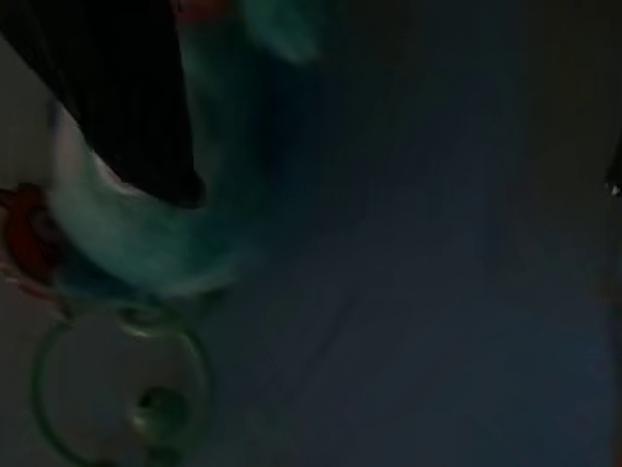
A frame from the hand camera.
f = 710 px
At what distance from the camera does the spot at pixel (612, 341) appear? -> Around 19.0 cm.
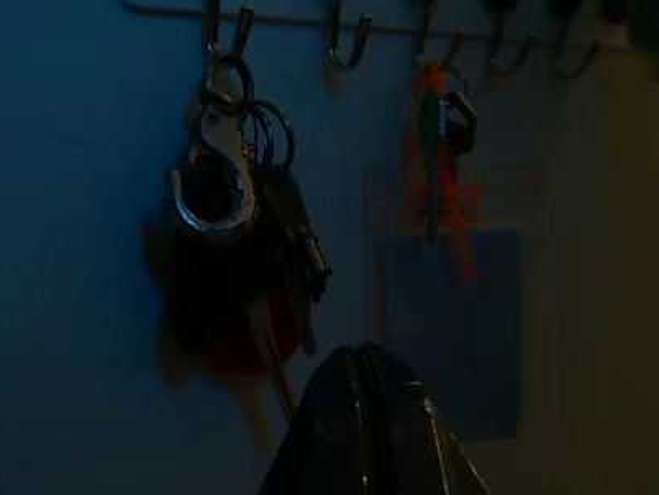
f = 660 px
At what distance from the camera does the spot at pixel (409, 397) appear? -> Around 8.6 cm.
